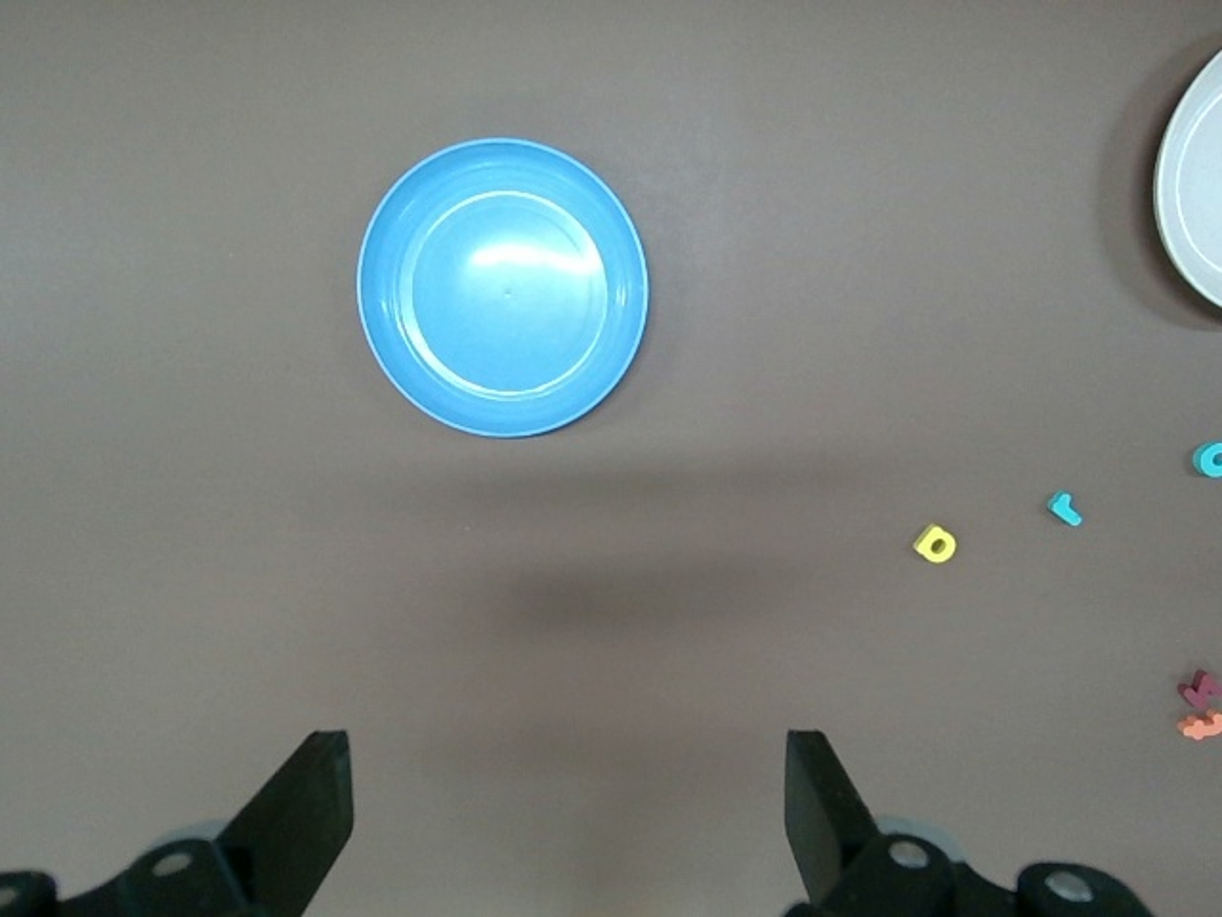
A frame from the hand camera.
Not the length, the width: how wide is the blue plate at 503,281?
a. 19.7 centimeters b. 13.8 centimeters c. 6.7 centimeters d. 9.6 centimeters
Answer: a. 19.7 centimeters
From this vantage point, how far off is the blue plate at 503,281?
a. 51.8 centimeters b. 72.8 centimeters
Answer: a. 51.8 centimeters
